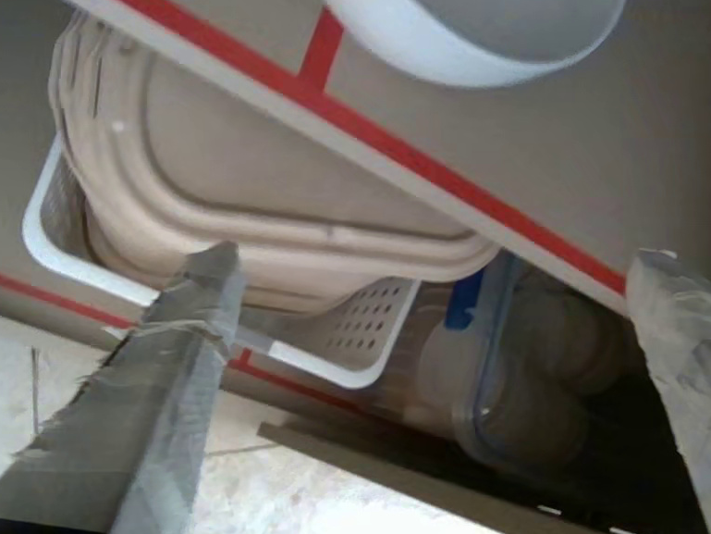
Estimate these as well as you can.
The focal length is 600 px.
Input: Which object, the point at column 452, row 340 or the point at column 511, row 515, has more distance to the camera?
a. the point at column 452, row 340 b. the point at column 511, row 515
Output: a. the point at column 452, row 340
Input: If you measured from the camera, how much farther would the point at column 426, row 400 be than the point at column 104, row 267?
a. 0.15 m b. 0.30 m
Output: a. 0.15 m
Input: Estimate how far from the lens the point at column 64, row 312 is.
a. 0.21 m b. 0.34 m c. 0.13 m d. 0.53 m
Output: d. 0.53 m
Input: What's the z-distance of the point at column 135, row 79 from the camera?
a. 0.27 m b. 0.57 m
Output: a. 0.27 m
